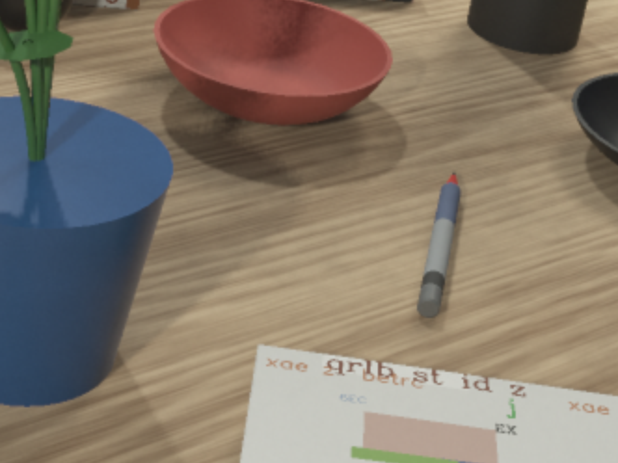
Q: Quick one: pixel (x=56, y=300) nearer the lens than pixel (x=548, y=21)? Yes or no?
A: yes
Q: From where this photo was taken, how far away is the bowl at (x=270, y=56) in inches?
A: about 34.4 in
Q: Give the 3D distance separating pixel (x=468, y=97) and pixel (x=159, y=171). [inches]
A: about 13.9 in
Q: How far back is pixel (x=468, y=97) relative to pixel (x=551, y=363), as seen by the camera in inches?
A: about 8.8 in
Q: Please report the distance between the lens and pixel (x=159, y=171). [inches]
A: about 22.4 in
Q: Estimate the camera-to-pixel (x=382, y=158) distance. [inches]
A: about 31.5 in
